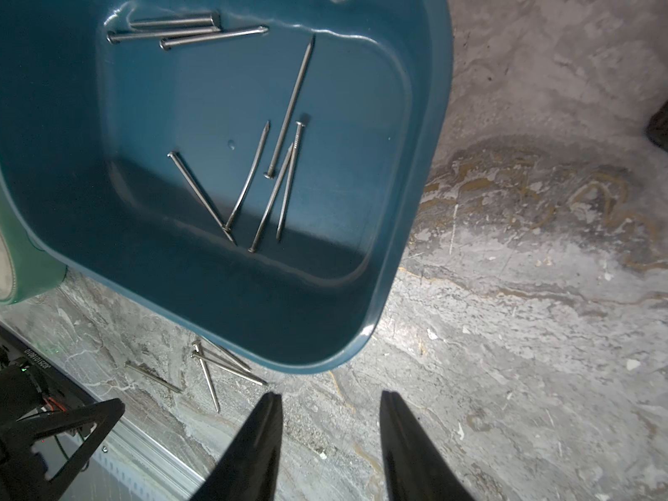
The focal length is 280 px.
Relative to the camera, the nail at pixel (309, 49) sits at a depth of 174 mm.
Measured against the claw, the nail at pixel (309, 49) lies left.
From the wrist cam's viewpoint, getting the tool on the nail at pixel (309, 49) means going up.
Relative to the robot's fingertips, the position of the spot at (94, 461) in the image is lower.
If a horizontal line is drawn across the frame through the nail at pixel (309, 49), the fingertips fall below it.
